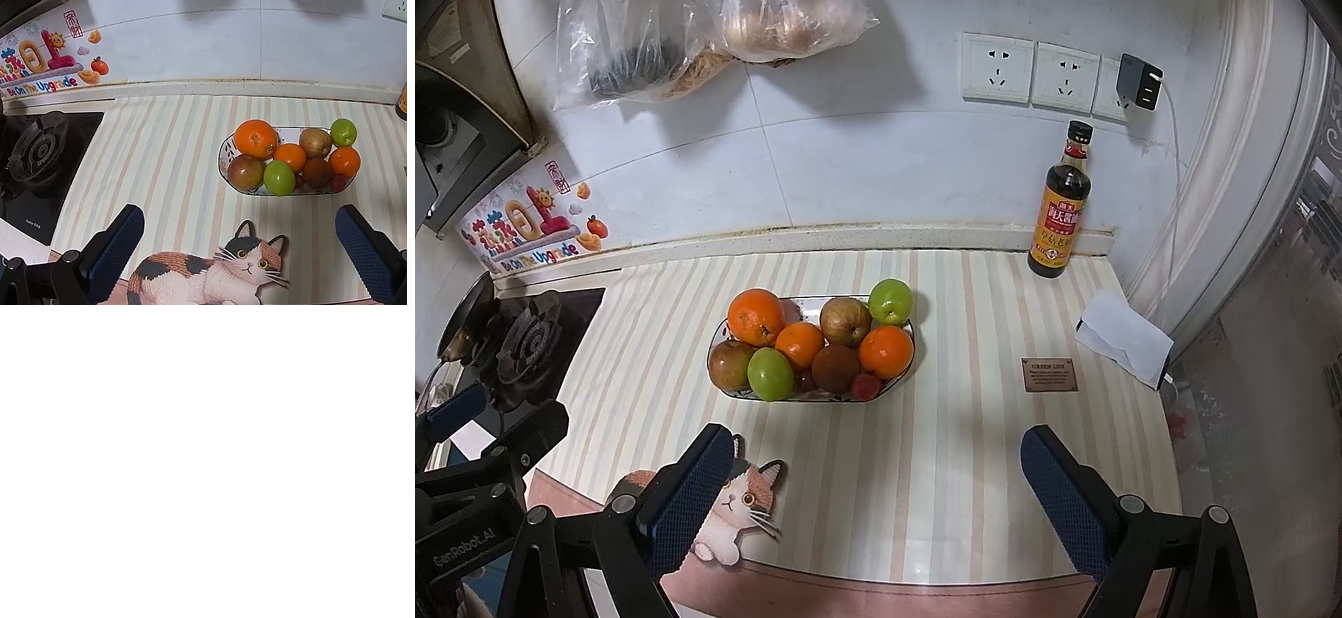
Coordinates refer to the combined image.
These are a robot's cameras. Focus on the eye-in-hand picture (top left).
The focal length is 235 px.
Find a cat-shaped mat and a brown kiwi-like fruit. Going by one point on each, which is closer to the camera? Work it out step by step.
Cat-shaped mat: at (207, 279), depth: about 33.3 cm
Brown kiwi-like fruit: at (318, 173), depth: about 38.9 cm
Compare the depths: 33.3 < 38.9
Answer: cat-shaped mat
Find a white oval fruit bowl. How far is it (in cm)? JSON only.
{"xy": [228, 145], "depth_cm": 47.3}
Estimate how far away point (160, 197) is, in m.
0.432
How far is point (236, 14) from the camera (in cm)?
43.4
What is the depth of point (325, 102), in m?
0.570
